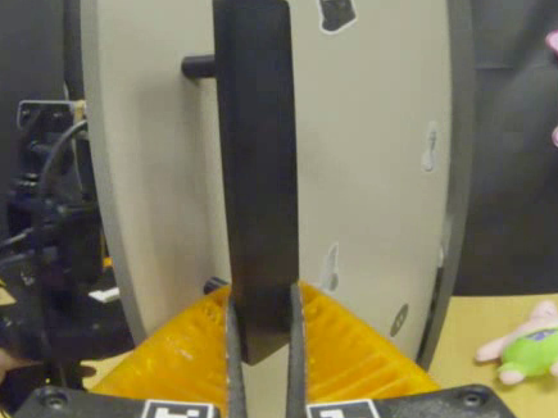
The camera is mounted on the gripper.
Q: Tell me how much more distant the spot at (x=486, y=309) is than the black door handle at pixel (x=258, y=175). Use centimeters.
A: ~53.2 cm.
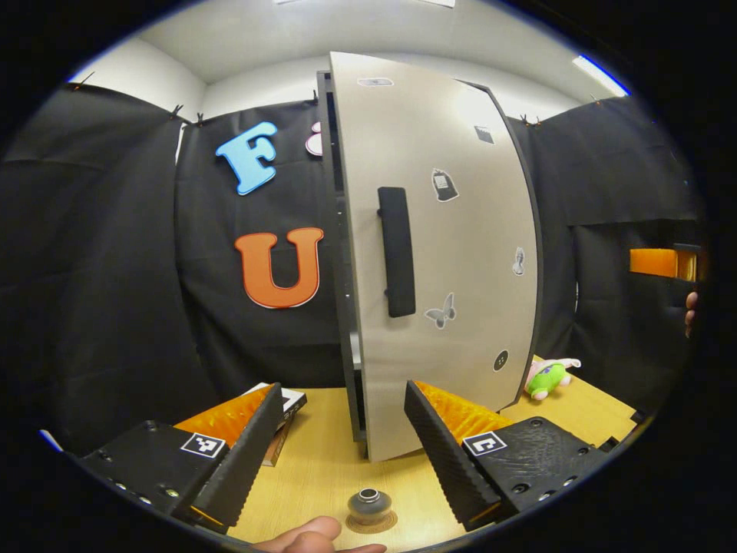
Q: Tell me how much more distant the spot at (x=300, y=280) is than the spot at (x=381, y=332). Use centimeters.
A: ~50.1 cm.
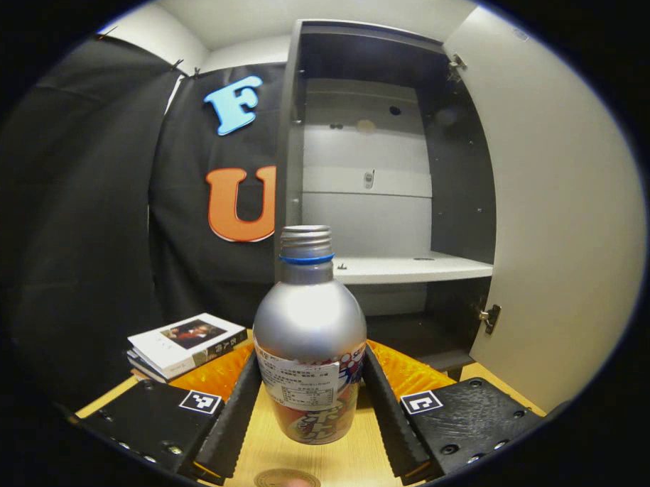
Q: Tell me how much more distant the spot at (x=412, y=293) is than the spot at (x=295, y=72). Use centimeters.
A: ~29.0 cm.
